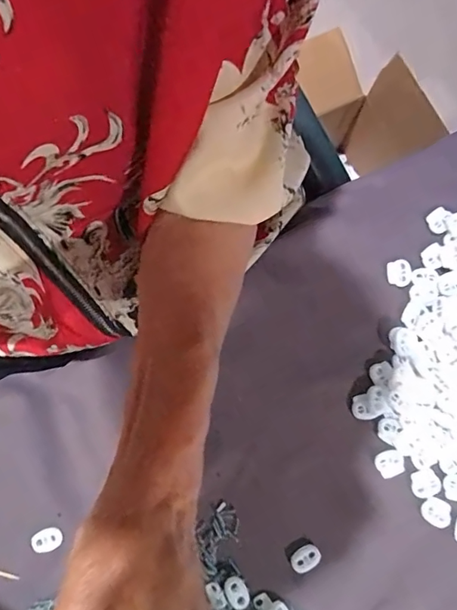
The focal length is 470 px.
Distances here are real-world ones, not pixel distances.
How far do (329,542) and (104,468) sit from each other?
0.595 ft

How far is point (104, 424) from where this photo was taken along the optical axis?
378 millimetres

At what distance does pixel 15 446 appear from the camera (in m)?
0.375

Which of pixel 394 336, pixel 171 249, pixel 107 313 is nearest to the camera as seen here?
pixel 171 249

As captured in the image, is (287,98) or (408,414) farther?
(408,414)

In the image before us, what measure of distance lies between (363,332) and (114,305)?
19.8cm

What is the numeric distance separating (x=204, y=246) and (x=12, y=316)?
127 mm

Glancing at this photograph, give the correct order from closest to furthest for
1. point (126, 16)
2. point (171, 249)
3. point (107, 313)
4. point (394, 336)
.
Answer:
point (126, 16)
point (171, 249)
point (107, 313)
point (394, 336)

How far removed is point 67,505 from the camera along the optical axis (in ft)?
1.185

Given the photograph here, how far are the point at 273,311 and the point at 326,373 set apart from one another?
0.067m

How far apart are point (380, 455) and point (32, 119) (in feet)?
1.063

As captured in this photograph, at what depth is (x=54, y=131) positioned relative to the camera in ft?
0.712

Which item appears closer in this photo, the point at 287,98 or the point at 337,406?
the point at 287,98

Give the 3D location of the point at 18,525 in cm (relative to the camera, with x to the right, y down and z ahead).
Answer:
(-16.1, 16.9, 36.2)

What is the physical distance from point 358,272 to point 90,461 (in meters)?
0.264

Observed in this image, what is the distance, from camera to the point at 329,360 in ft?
1.264

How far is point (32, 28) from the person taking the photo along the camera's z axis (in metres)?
0.169

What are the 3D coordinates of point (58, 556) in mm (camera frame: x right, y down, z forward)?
(-127, 189, 355)

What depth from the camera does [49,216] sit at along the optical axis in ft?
0.934

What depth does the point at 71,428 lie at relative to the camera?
1.229 feet

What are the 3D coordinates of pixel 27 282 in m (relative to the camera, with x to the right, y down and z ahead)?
(-0.130, -0.015, 0.306)

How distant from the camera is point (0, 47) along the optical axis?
17.0 centimetres
